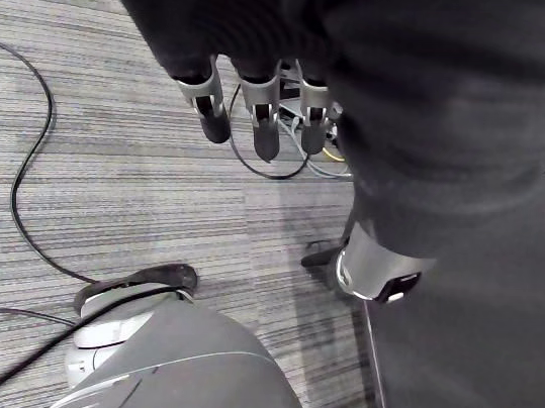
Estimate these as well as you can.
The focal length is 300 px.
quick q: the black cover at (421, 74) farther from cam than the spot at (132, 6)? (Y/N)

N

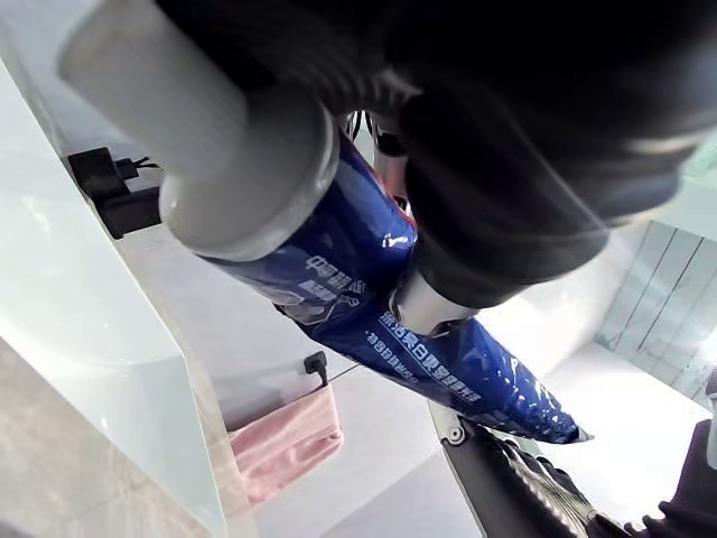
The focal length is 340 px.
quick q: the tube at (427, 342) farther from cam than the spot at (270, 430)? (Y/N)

N

